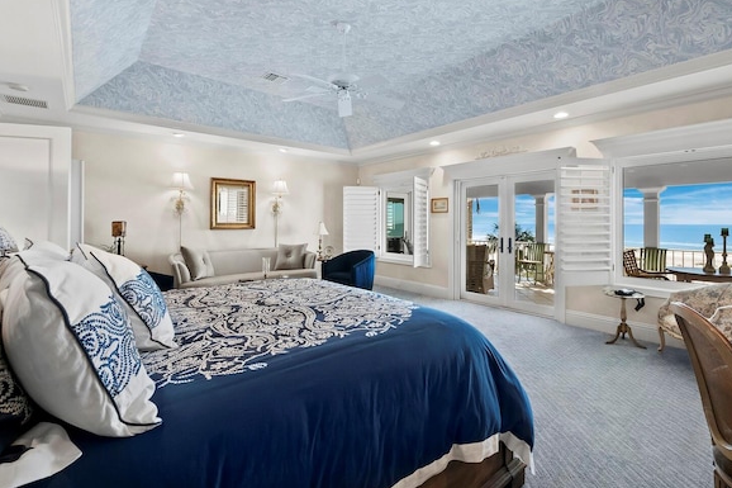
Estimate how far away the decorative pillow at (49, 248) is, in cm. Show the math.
Opposite edges: (24, 245), (69, 253)
Physical size ~ 21.4 cm
Size in pixels = sqrt((69 - 24)**2 + (253 - 245)**2) = 46 px
Focal length ~ 380 px
Depth = focal length * physical size / size in pixels = 380 * 21.4 / 46 = 176.8 cm
